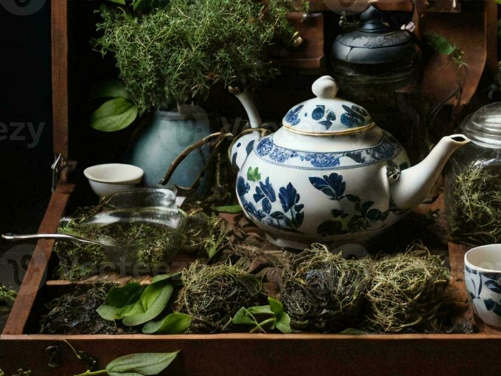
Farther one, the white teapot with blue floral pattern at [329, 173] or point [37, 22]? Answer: Point [37, 22].
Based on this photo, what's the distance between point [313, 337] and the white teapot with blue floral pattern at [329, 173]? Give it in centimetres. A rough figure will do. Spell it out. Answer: Nineteen centimetres.
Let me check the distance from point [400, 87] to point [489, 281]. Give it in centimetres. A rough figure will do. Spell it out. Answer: Thirty-six centimetres.
